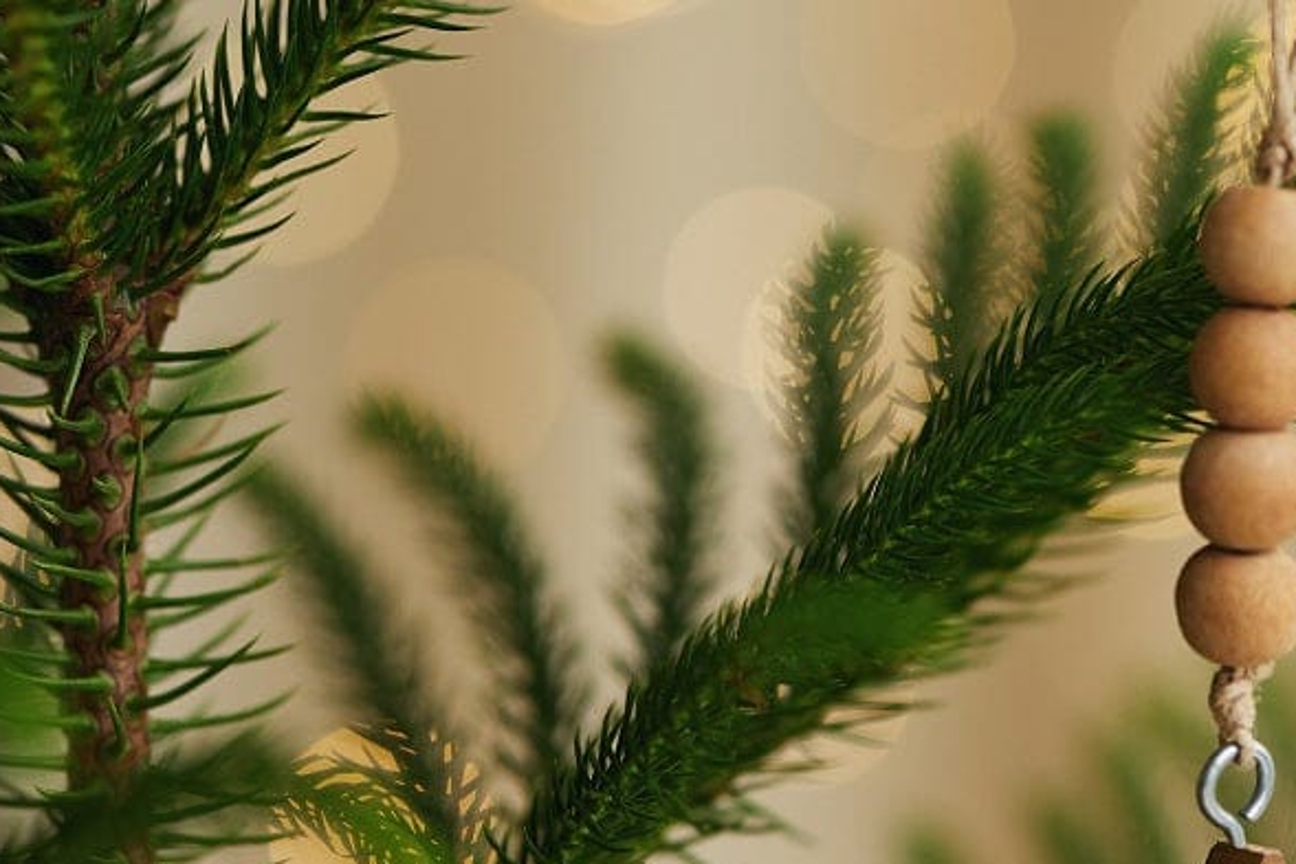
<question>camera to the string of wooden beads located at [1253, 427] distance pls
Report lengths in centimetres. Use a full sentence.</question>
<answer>The z-distance from the camera to the string of wooden beads located at [1253, 427] is 32 cm.</answer>
